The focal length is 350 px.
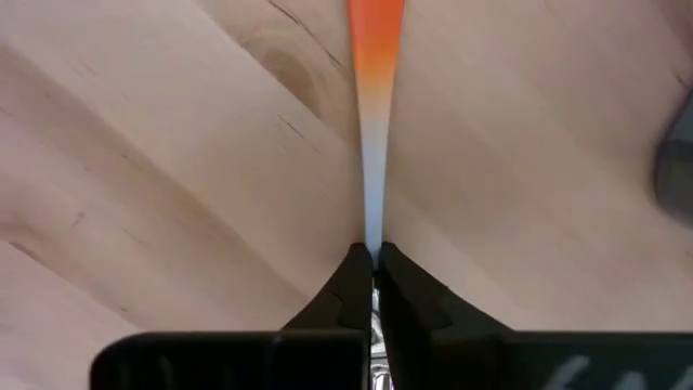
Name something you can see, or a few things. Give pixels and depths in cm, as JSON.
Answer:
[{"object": "orange-handled utensil", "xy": [376, 65], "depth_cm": 8.7}]

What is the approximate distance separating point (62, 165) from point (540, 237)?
0.137 metres

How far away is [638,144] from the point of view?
0.095 metres

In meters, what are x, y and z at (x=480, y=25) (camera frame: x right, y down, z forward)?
(0.034, -0.043, 0.087)

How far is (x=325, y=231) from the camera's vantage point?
0.334 ft

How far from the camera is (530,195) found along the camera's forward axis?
3.91 inches

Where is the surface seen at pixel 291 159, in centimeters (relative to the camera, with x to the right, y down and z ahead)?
(-1.4, -1.0, 9.6)

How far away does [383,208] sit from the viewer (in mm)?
99

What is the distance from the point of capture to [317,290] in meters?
0.107

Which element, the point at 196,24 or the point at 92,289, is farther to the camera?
the point at 92,289

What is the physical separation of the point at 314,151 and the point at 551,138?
6.5 cm

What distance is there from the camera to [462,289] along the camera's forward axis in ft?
0.353

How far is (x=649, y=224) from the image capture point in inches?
4.02

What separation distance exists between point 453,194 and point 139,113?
8.8cm

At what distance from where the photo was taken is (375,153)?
0.306ft
